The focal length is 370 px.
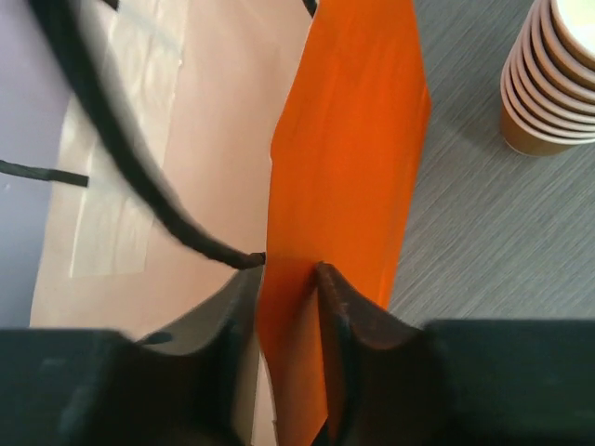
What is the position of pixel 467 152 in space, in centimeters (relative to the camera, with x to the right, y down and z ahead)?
(15.7, -6.7, 33.9)

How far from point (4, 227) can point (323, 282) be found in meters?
0.346

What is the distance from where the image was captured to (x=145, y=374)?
0.038 m

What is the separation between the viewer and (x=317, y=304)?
14.2 cm

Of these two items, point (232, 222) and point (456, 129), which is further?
point (232, 222)

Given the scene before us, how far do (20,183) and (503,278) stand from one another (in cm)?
42.8

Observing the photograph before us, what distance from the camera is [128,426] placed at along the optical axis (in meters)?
0.035

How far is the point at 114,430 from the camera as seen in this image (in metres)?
0.032

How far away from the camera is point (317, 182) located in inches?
5.66

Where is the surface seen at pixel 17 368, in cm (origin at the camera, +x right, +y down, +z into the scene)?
(-2.5, 1.3, 3.2)

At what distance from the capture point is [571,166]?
309 mm

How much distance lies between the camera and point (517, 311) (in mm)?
315

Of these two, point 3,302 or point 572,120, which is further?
point 3,302

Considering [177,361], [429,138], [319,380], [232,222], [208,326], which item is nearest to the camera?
[177,361]

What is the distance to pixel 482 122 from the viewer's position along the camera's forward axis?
0.336 meters

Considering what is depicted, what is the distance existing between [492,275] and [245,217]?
0.245m

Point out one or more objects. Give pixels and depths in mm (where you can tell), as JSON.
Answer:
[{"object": "orange paper bag", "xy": [349, 157], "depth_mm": 171}, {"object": "black cord handle", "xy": [139, 177]}]

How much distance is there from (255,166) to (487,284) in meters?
0.257
